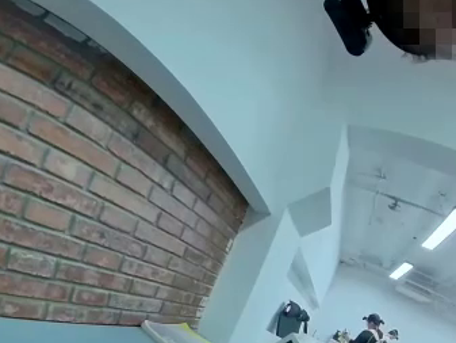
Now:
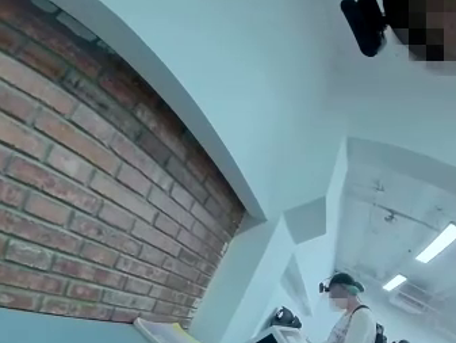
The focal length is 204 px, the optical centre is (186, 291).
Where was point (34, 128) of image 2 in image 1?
[28, 133]
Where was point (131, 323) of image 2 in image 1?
[139, 326]
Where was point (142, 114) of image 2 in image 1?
[139, 113]
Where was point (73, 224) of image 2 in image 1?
[75, 229]
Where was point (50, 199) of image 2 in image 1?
[50, 205]
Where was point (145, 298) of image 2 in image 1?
[152, 300]
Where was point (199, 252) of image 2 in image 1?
[204, 250]
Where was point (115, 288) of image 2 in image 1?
[121, 291]
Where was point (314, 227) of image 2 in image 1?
[319, 218]
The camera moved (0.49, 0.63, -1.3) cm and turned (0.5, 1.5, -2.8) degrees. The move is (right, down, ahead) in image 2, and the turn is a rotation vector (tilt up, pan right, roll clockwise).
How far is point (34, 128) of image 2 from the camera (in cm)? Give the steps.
Match in image 1: (28, 133)
Lens distortion: too large to triangulate
Estimated depth ≈ 31.2 cm
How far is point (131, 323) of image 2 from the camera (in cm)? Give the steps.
Match in image 1: (139, 326)
Lens distortion: small
With the camera's turn undone = (139, 326) rotated by (-0.5, -1.5, 2.8) degrees = (132, 326)
Parallax in y = 326 - 323 = 3 px, too small to triangulate
Estimated depth ≈ 76.7 cm
